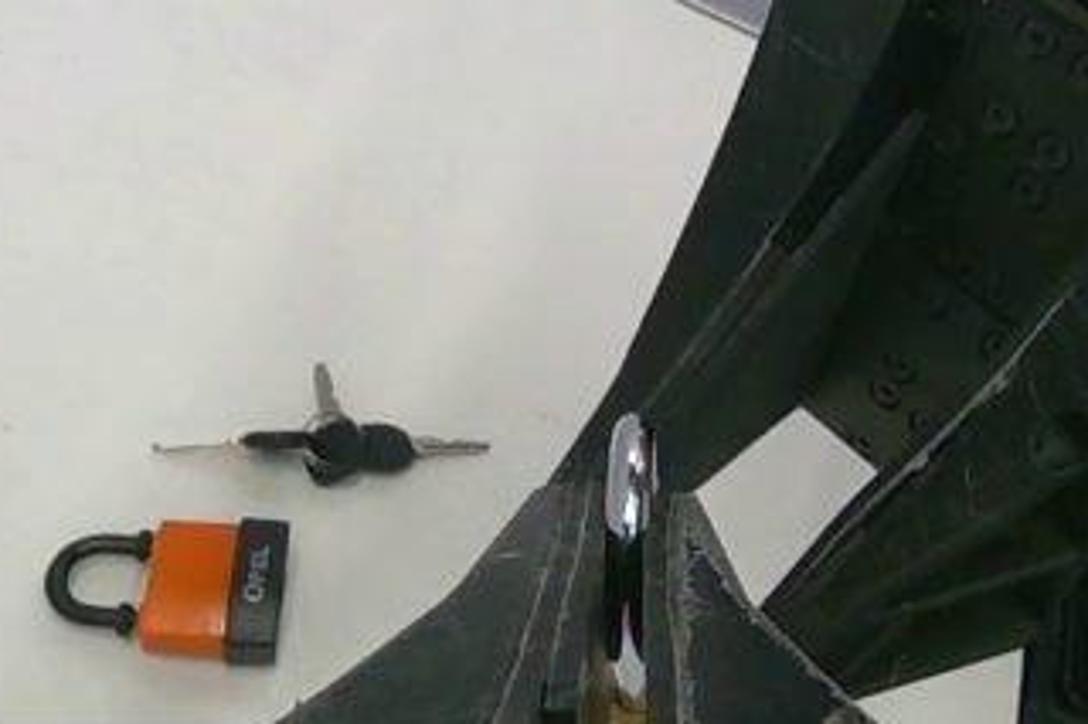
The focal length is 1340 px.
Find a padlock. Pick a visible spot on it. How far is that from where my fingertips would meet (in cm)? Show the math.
Where the fingertips would meet: at (629, 511), depth ≈ 15.0 cm
Padlock: at (215, 576), depth ≈ 41.8 cm
Forward = object depth − fingertip depth = 41.8 − 15.0 = 26.8 cm
Right of the fingertips ≈ -13.9 cm
Down from the fingertips ≈ 5.0 cm
Total distance = √(forward² + right² + down²) = √(26.8² + (-13.9)² + 5.0²) = 30.6 cm
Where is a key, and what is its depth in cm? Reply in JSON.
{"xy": [389, 446], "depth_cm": 48.4}
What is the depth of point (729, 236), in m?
0.213
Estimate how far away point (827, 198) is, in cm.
21.1
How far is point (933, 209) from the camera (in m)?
0.221
